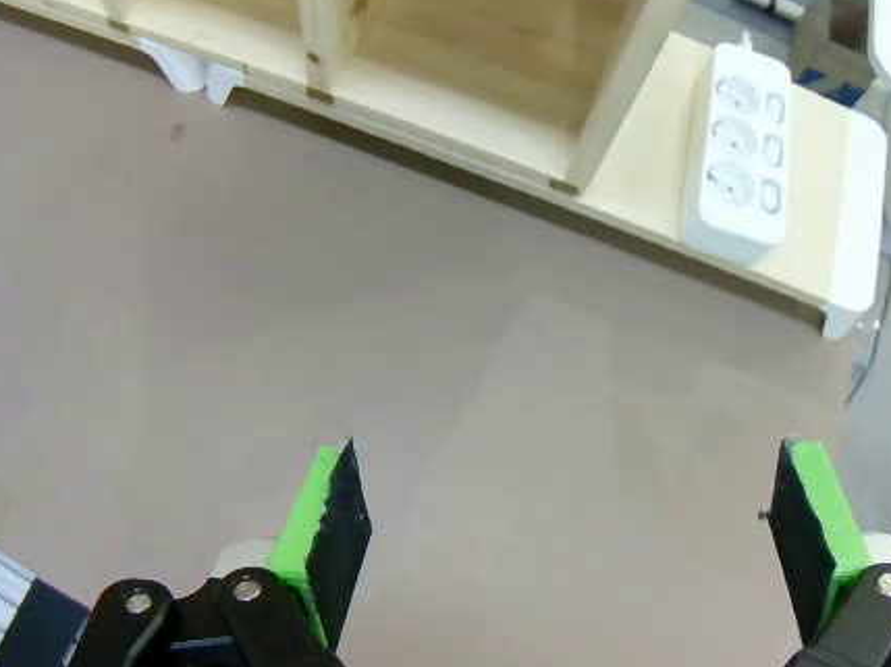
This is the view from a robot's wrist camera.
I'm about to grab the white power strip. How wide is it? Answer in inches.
About 3 in, judging by the image.
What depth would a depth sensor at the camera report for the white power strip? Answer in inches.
Its depth is about 21 in.
